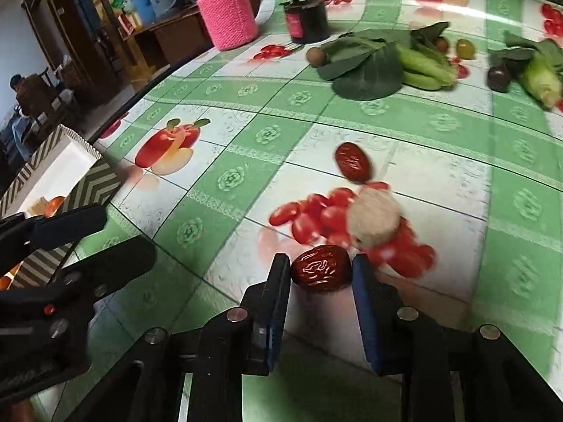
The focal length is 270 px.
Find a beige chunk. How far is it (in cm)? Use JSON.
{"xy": [374, 213], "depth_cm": 12.7}
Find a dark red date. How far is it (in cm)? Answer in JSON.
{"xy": [322, 269], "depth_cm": 11.5}
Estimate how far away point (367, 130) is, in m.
0.195
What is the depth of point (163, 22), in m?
1.117
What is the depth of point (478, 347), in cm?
5.9
